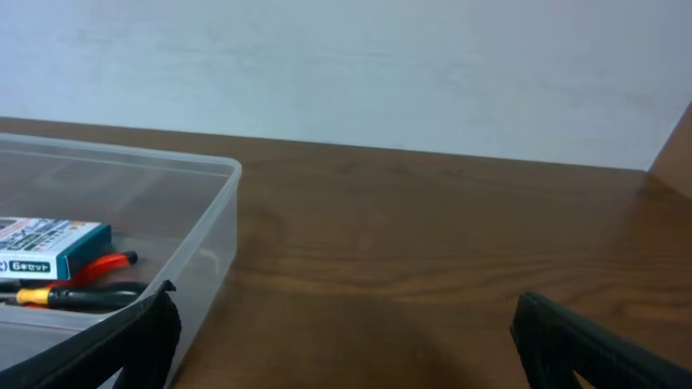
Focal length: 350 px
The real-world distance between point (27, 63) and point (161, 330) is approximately 698 mm.
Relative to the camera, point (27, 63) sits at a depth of 556 mm.
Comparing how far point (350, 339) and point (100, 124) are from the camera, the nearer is point (350, 339).
